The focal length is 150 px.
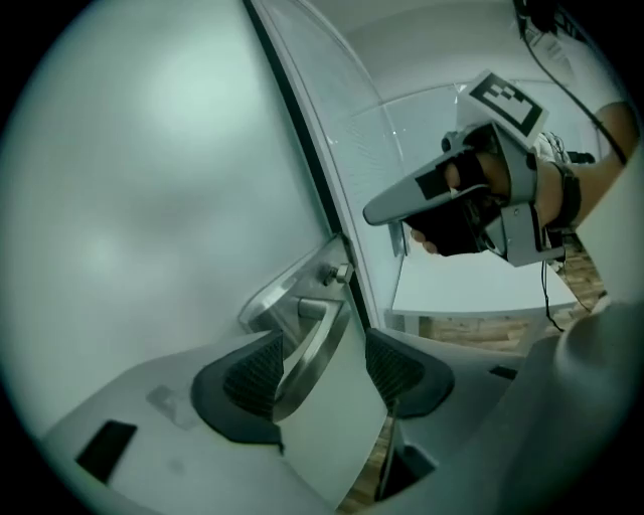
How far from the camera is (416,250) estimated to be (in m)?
0.69

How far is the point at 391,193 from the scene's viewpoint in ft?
0.40

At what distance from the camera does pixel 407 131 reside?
182.4 cm

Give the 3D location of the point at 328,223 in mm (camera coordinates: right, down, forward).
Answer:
(6, -51, 236)

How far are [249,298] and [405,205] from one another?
0.520 feet

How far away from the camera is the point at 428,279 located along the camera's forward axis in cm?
50.6

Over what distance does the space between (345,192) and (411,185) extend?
13.7 cm

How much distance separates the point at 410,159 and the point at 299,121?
8.930 feet

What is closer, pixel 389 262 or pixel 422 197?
pixel 422 197

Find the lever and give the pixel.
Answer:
[307, 353]

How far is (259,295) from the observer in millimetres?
133

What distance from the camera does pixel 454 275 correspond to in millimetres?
463

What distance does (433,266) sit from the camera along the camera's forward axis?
553mm

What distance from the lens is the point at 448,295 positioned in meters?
0.41

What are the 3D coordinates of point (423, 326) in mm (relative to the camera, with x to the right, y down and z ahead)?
(829, 592, 1083)

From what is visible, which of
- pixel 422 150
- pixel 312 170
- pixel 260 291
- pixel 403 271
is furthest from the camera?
pixel 422 150

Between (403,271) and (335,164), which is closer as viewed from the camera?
(335,164)

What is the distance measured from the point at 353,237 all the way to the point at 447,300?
1.356 ft
